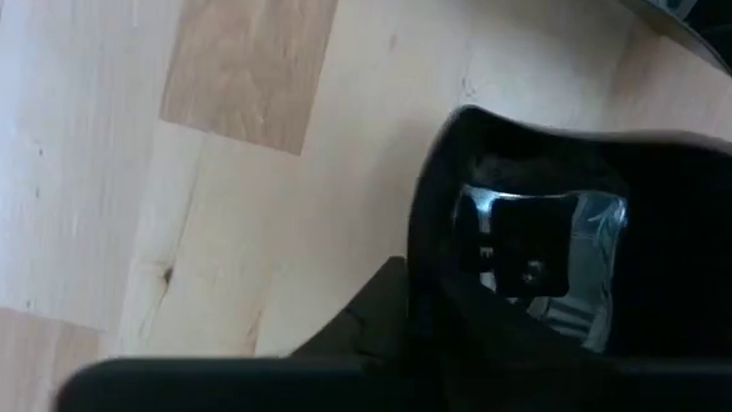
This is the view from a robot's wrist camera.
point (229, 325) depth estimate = 5 inches
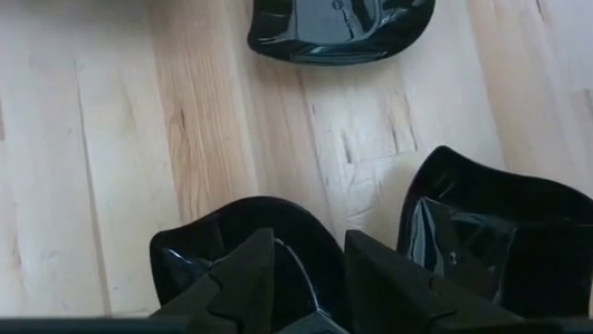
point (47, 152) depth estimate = 7 inches
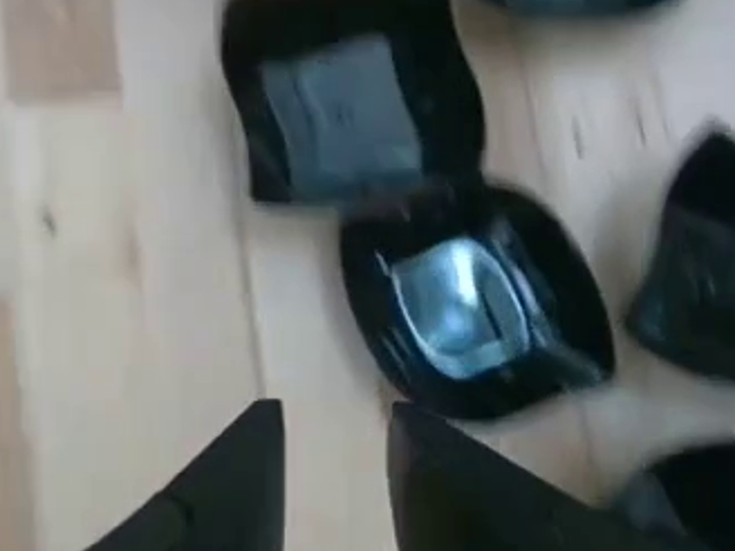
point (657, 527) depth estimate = 11 inches
